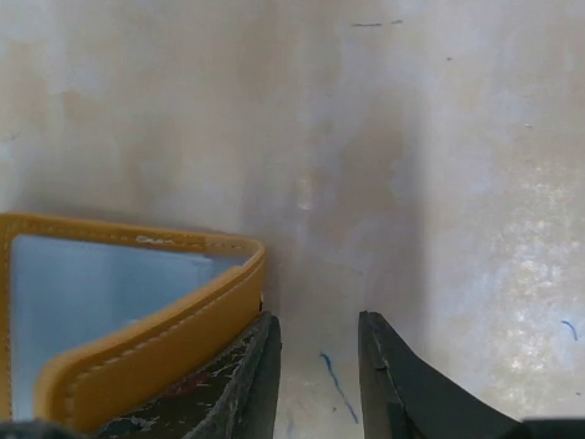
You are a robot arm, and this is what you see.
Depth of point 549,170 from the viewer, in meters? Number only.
0.133
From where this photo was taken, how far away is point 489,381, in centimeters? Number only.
14.5
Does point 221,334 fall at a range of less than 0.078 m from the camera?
No.
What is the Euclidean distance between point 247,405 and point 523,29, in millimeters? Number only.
107
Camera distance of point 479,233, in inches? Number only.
5.5
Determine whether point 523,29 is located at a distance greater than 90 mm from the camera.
Yes.
